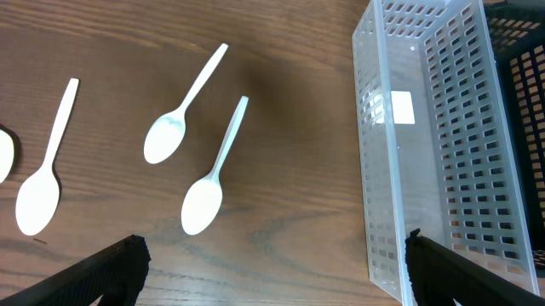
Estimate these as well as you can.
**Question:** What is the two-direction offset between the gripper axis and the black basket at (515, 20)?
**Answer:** 11.9in right, 2.8in up.

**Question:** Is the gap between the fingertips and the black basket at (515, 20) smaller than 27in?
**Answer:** Yes.

